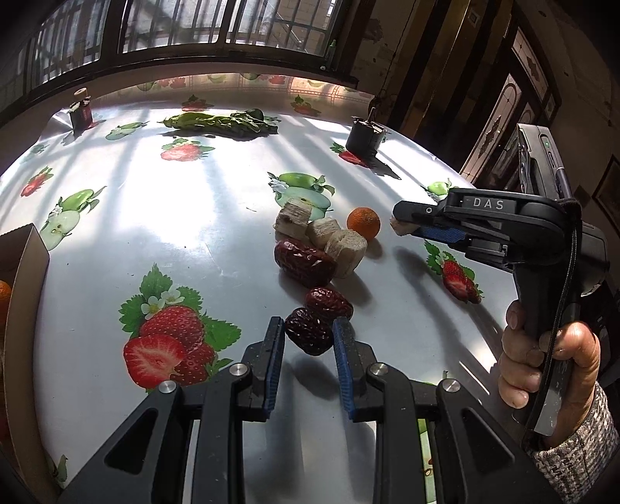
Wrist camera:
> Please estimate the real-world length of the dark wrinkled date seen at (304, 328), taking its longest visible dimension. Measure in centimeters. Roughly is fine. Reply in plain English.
around 3cm
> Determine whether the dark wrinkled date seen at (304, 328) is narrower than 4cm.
yep
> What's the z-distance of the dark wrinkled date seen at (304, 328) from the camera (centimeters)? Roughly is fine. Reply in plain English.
Approximately 12cm.
